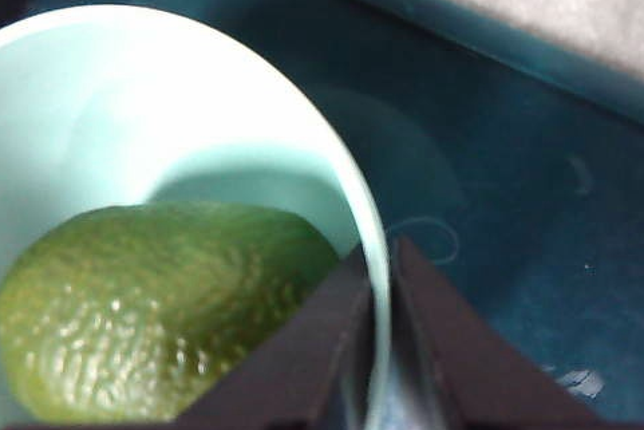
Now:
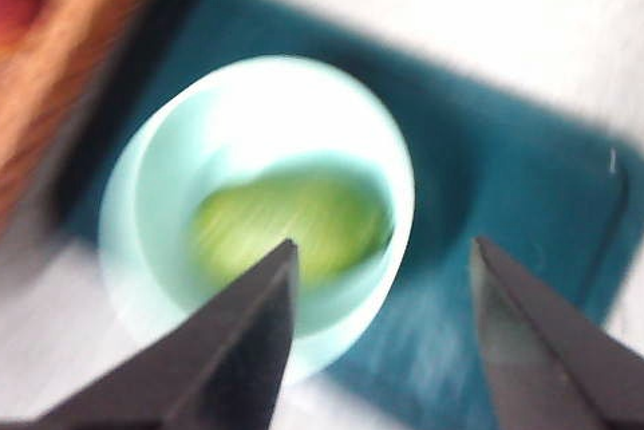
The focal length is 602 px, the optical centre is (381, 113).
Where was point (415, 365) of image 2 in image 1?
out of view
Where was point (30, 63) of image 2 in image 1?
out of view
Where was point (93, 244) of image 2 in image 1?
out of view
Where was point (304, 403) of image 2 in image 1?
out of view
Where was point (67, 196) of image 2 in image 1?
out of view
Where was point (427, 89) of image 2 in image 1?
[454, 53]
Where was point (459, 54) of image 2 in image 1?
out of view
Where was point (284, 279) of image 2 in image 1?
on the gripper
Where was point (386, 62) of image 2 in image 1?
[385, 4]
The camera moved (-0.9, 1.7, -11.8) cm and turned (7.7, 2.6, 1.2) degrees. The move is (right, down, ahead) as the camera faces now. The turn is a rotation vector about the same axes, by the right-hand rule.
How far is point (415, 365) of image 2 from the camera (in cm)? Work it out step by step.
In image 1: out of view, so can't triangulate
Depth by eye ≈ 26.6 cm
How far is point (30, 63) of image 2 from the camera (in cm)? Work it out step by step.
In image 1: out of view, so can't triangulate
Depth by eye ≈ 26.3 cm
